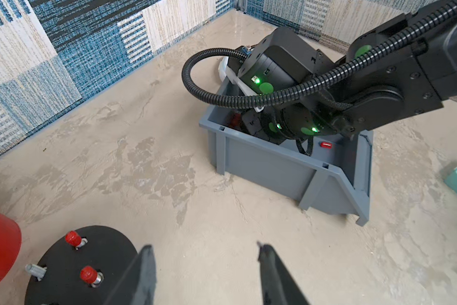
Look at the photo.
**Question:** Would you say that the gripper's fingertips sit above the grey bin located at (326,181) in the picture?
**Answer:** No.

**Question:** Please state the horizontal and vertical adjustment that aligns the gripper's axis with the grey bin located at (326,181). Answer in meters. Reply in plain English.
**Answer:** Go 0.149 m to the right and 0.125 m down.

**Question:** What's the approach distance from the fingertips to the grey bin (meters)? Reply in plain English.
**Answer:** 0.187 m more.

